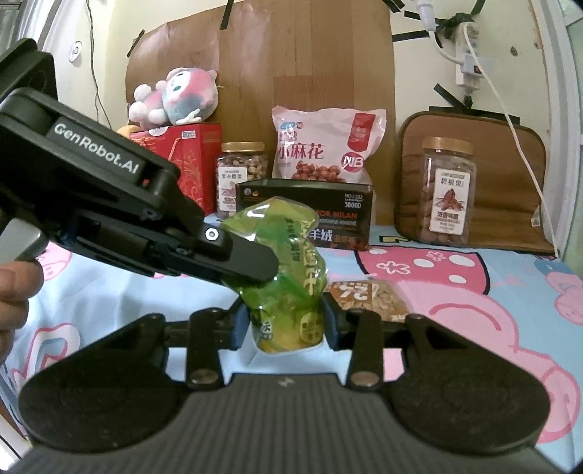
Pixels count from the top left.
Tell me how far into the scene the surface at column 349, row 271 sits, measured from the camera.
0.311 meters

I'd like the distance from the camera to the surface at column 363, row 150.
0.492 meters

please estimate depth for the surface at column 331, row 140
0.502 meters

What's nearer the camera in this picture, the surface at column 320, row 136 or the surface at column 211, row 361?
the surface at column 211, row 361

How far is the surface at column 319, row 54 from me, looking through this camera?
0.496 meters

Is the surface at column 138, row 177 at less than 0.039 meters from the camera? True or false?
false

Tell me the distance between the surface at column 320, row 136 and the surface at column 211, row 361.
0.503 meters

